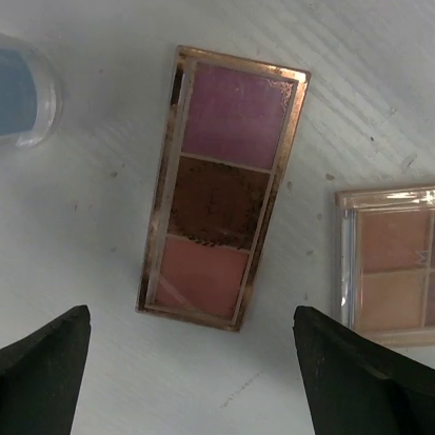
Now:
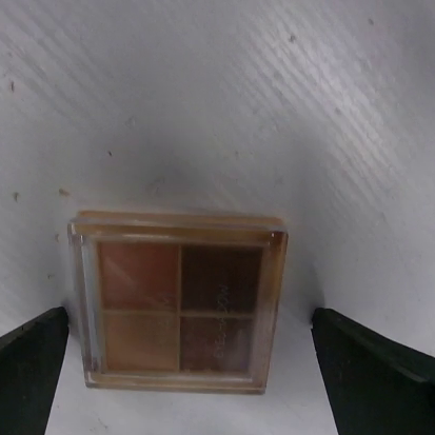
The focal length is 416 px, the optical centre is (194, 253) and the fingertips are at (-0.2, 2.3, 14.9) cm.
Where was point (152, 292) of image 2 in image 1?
[405, 253]
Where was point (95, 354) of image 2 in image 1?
[349, 317]
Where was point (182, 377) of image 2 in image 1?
[426, 331]
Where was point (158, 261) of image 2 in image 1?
[412, 225]
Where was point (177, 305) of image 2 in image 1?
[427, 263]
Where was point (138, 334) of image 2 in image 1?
[390, 294]
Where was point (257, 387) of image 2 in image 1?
out of view
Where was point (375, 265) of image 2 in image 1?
out of view
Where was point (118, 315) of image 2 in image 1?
[374, 278]
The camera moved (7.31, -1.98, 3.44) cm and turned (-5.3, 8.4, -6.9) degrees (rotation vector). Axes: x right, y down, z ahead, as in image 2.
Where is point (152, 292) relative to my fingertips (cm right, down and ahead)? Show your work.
Same point in image 1: (405, 253)
Lens distortion: small
Corrected for the turn = (405, 253) rotated by (5.3, -8.4, 6.9) degrees = (334, 236)
Shift in x = 334 - 152 = 182 px
Pixels from centre = 334 - 194 = 140 px
Depth = (focal length × move right - pixels from centre × move ahead) / shift = (416 × 7.31 - 140 × 3.44) / 182 = (3040.96 - 481.6) / 182 = 2559.36 / 182 = 14.1 cm
Right of the camera = (x - centre x) × depth / focal length = (152 - 194) × 14.1 / 416 = -1.4 cm
Down from the camera = (y - centre y) × depth / focal length = (292 - 253) × 14.1 / 416 = 1.3 cm
Offset = (right, down, depth) - fingertips = (-1.4, 1.3, 14.1) - (-0.2, 2.3, 14.9) = (-1.2, -1.0, -0.8) cm
Between the fingers? maybe
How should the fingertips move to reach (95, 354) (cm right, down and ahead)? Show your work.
Same point in image 1: (349, 317)
Lens distortion: small
Corrected for the turn = (349, 317) rotated by (5.3, -8.4, 6.9) degrees = (276, 290)
Shift in x = 276 - 95 = 181 px
Pixels from centre = 276 - 194 = 82 px
Depth = (focal length × move right - pixels from centre × move ahead) / shift = (416 × 7.31 - 82 × 3.44) / 181 = (3040.96 - 282.08) / 181 = 2758.88 / 181 = 15.2 cm
Right of the camera = (x - centre x) × depth / focal length = (95 - 194) × 15.2 / 416 = -3.6 cm
Down from the camera = (y - centre y) × depth / focal length = (354 - 253) × 15.2 / 416 = 3.7 cm
Offset = (right, down, depth) - fingertips = (-3.6, 3.7, 15.2) - (-0.2, 2.3, 14.9) = (-3.4, 1.4, 0.3) cm
Between the fingers? maybe
